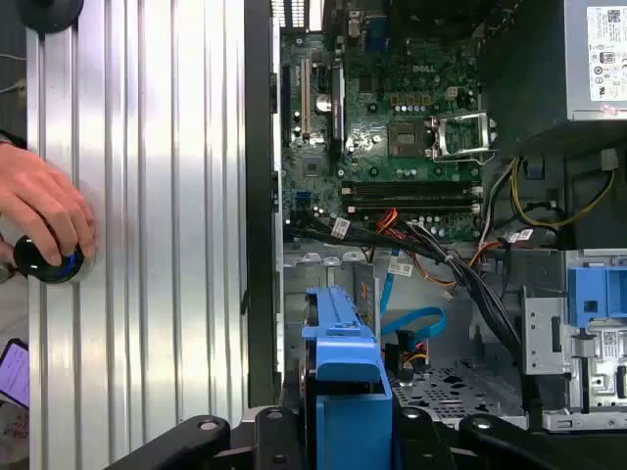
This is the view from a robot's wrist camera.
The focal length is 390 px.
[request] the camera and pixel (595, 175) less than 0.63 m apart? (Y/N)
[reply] Y.
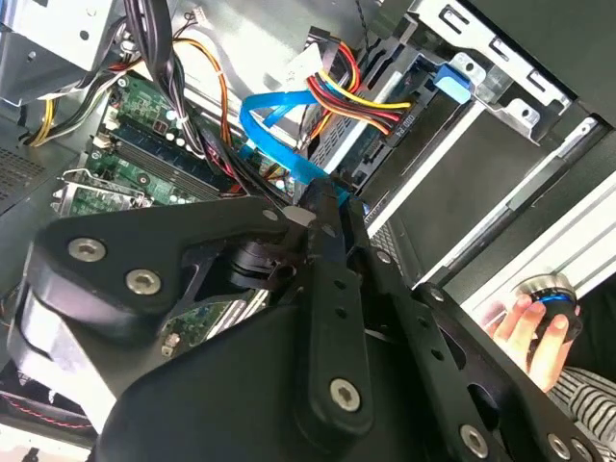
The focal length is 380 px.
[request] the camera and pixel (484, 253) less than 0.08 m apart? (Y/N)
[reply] N.
